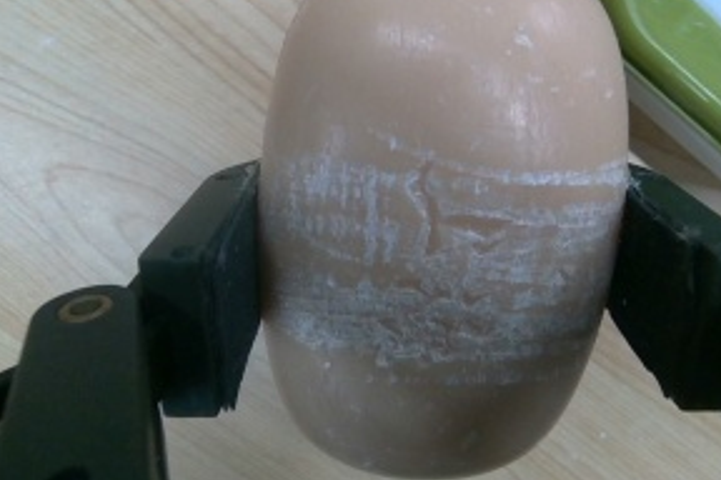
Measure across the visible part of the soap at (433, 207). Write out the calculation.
Real size ≈ 5.3 cm
Edge pixels: (261, 207), (622, 207)
Apparent size = 622 - 261 = 361 px
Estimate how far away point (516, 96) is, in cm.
6.7
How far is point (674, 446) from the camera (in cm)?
16.4
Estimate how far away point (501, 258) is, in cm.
7.2
